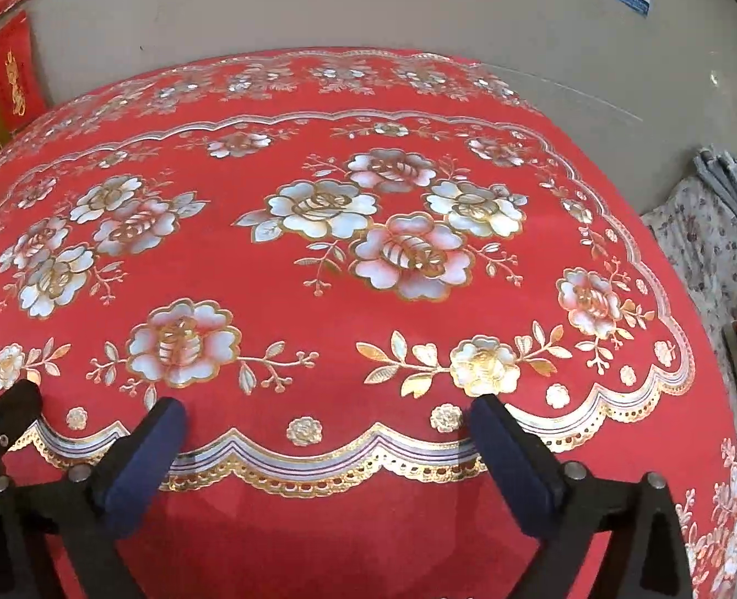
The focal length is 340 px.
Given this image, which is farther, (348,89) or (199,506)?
(348,89)

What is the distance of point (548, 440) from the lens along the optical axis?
11.2cm

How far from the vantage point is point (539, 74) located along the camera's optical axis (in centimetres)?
48.7

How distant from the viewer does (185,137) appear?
228 millimetres

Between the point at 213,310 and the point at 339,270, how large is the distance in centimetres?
5.9

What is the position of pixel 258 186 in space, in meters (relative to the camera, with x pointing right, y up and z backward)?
(-0.065, 0.068, -0.188)

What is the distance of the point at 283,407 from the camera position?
0.11 m

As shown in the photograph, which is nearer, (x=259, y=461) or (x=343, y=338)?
(x=259, y=461)

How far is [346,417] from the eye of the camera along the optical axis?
0.374 feet

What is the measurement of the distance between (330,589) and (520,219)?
0.674 ft

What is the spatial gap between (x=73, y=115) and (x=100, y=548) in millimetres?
569

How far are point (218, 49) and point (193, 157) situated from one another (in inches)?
15.37

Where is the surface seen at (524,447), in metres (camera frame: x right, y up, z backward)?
(0.043, -0.039, -0.078)

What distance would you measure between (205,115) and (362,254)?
231 millimetres

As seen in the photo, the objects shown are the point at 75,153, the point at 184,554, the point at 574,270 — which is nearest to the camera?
the point at 184,554

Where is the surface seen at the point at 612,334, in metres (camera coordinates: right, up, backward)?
(0.130, -0.018, -0.145)

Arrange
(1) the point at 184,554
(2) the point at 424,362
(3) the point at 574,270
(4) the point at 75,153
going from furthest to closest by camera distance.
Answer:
1. (4) the point at 75,153
2. (3) the point at 574,270
3. (2) the point at 424,362
4. (1) the point at 184,554

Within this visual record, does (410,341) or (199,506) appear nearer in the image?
(199,506)

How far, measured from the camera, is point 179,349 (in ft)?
0.40

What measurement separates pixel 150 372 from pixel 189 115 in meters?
0.27

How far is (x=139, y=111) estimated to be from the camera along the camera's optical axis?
0.28 metres

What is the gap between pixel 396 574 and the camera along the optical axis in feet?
0.27

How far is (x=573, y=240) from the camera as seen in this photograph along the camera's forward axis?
0.18m
